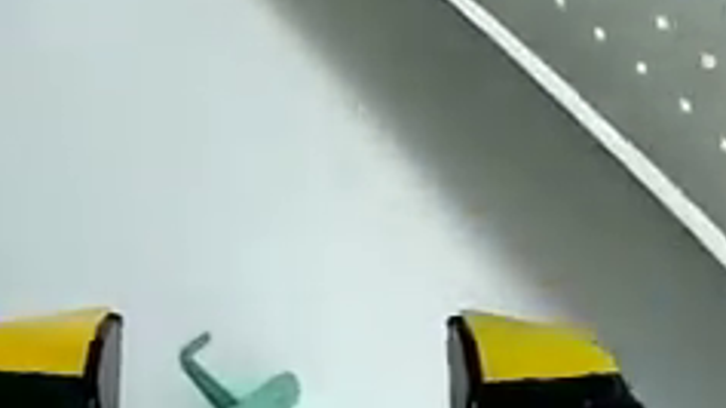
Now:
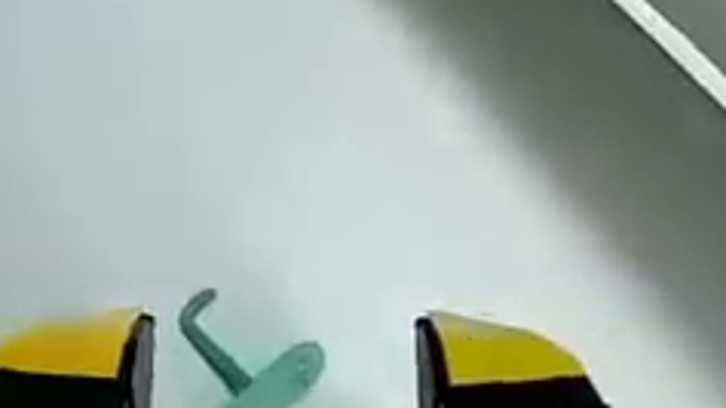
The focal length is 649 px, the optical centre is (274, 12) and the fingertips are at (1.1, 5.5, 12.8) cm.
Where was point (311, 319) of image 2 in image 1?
[289, 355]
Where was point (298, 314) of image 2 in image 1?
[279, 352]
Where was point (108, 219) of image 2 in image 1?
[118, 273]
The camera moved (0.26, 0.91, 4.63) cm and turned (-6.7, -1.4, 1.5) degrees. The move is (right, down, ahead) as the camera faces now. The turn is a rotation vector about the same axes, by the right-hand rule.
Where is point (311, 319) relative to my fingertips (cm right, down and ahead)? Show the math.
Match in image 1: (289, 355)
Lens distortion: too large to triangulate
Depth by eye: about 17.4 cm
Right of the camera: about 1.1 cm
Down from the camera: about 8.9 cm
From the fingertips = (right, down, depth) - fingertips = (1.1, 8.9, 17.4) - (1.1, 5.5, 12.8) = (0.0, 3.4, 4.6) cm
Is that point where the fingertips would close? no
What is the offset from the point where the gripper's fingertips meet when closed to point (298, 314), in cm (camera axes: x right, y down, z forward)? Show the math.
Match in image 1: (279, 352)
Lens distortion: too large to triangulate
Depth by eye: about 17.5 cm
Right of the camera: about 0.7 cm
Down from the camera: about 8.8 cm
From the fingertips = (right, down, depth) - fingertips = (0.7, 8.8, 17.5) - (1.1, 5.5, 12.8) = (-0.4, 3.3, 4.7) cm
Is that point where the fingertips would close? no
